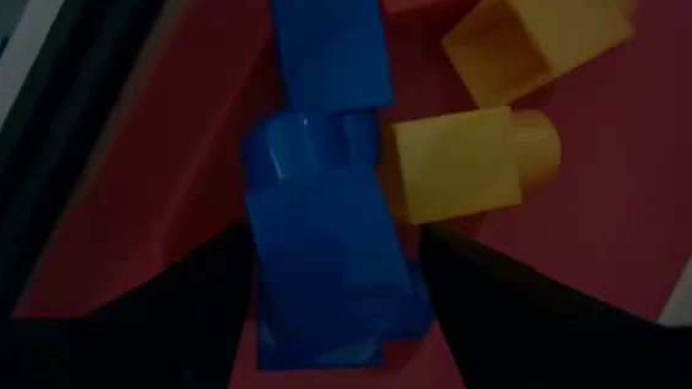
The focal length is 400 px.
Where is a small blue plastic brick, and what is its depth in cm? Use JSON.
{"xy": [326, 15], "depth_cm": 11.0}
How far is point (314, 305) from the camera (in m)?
0.09
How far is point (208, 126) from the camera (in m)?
0.14
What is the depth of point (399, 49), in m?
0.14
